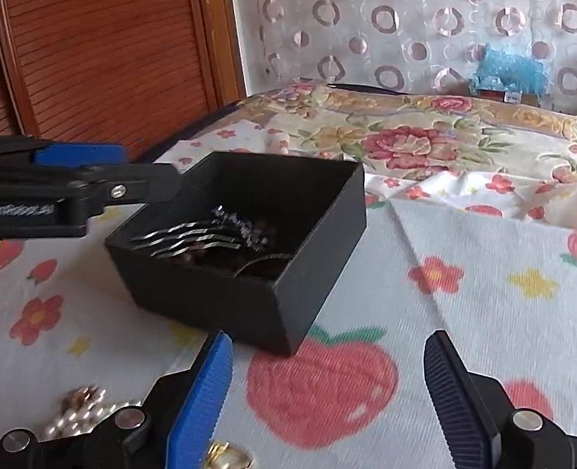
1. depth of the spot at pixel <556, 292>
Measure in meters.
0.214 meters.
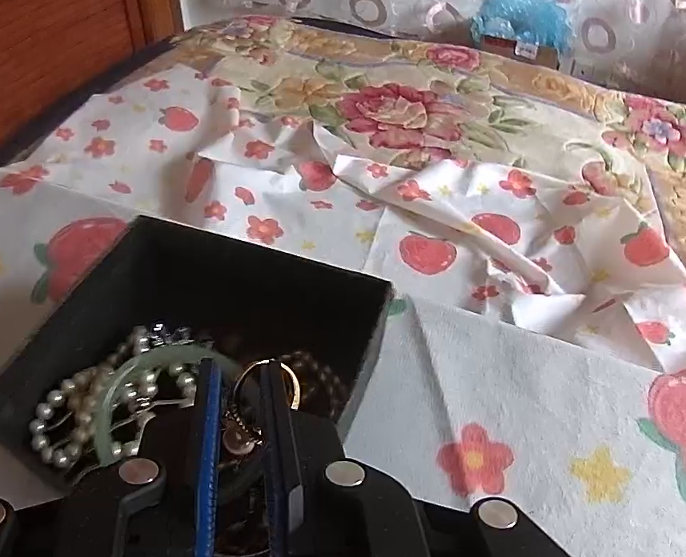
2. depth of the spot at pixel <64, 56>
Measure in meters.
0.900 meters.
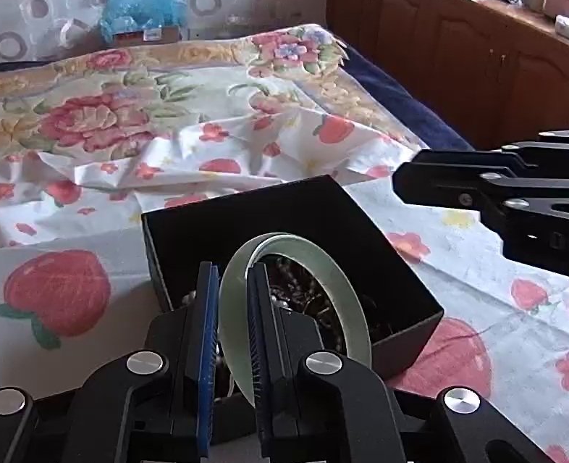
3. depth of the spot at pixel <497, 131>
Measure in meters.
1.443 meters.
